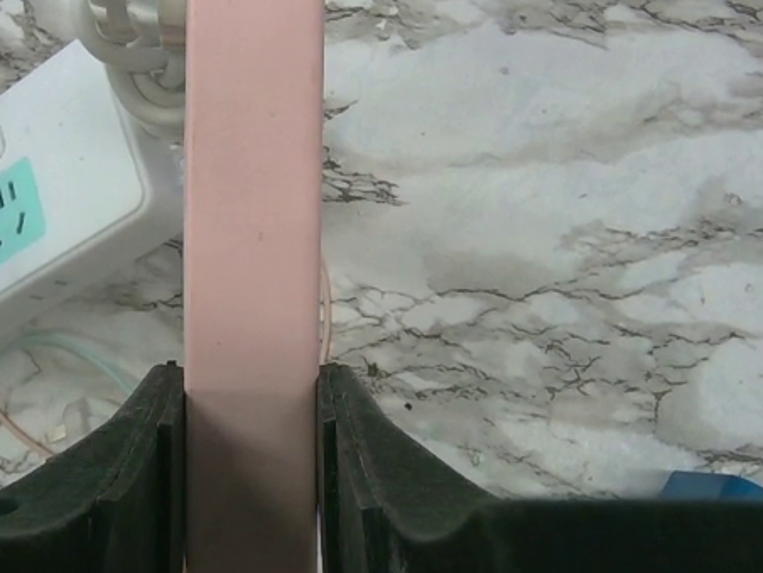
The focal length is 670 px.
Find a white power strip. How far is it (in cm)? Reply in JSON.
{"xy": [48, 193], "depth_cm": 23.7}
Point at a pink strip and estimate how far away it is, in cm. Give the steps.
Pixel: (254, 137)
Edges: (186, 289), (317, 291)
Size in pixels = √((317 - 186)² + (291 - 289)²) = 131 px
Physical size ≈ 2.5 cm
Distance = focal length · physical size / size in pixels = 670 · 2.5 / 131 = 12.8 cm
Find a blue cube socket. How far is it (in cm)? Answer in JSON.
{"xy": [5, 215], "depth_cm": 24.5}
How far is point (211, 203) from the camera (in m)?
0.125
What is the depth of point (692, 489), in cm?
23.3
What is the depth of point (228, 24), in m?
0.124
